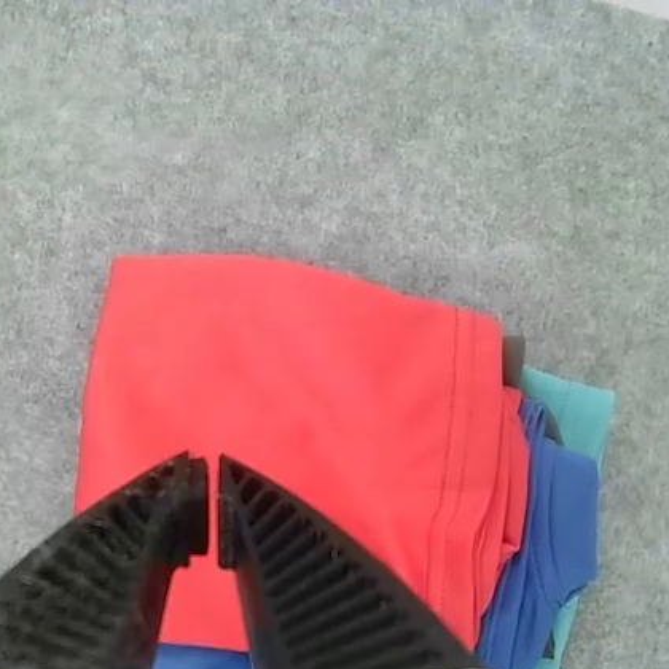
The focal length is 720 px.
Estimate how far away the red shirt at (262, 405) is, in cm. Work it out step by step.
Actual size ≈ 17.3 cm
Endpoints: (94, 347), (525, 497)
Size in the image = √((525 − 94)² + (497 − 347)²) = 456 px
Distance = focal length × actual size ÷ size in the image = 720 × 17.3 ÷ 456 = 27.3 cm
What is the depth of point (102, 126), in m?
0.33
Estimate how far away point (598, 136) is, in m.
0.38
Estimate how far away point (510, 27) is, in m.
0.38
